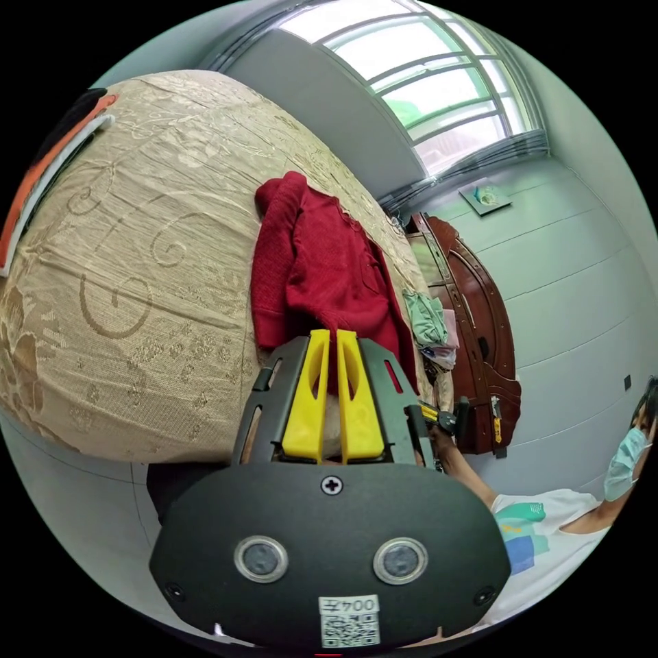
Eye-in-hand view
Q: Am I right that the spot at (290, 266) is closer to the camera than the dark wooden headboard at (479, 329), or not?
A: Yes.
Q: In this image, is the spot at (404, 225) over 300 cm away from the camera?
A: No.
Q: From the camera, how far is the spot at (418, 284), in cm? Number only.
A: 137.2
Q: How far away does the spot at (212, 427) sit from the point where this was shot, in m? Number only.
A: 0.188
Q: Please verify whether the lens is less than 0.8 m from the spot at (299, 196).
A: Yes.
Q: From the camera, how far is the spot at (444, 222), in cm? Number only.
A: 176.6
